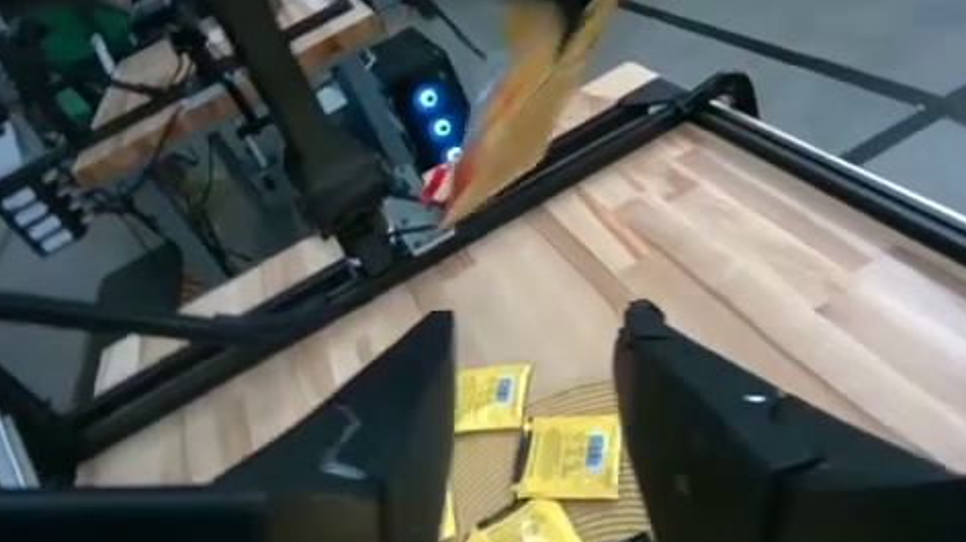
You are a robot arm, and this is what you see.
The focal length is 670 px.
whats the distance to the yellow paper tea sachet at pixel [572, 442] from the gripper fingers
Measured at the fingertips, my distance to the yellow paper tea sachet at pixel [572, 442] is 37.7 centimeters.
